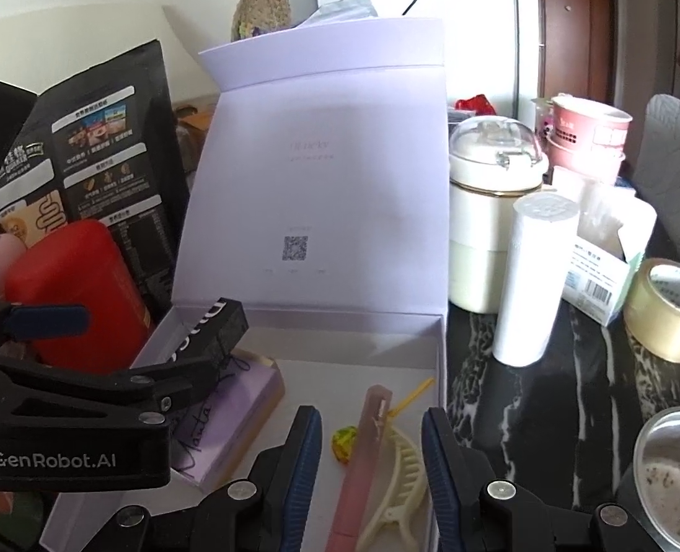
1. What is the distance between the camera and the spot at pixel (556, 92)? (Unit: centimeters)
Approximately 286.1 centimeters.
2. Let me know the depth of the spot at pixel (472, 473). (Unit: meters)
Around 0.075 meters.
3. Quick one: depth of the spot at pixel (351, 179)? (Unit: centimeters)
Roughly 28.6 centimeters.
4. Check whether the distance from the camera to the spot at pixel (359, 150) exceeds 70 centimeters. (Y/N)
N
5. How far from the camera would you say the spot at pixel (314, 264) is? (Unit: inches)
10.9 inches from the camera.
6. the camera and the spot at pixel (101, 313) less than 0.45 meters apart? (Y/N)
Y
